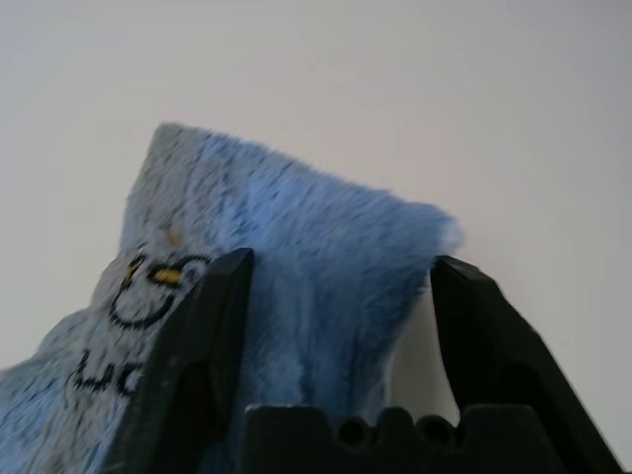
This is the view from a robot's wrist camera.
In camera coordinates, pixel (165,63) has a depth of 19.3 cm.
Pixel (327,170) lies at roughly 17.2 cm from the camera.
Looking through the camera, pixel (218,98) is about 18.5 cm away.
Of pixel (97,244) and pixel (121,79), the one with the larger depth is pixel (121,79).
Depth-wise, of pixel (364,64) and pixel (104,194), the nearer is pixel (104,194).
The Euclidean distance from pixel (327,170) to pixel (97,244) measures 9.9 cm.
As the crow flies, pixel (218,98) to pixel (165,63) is 3.6 cm.
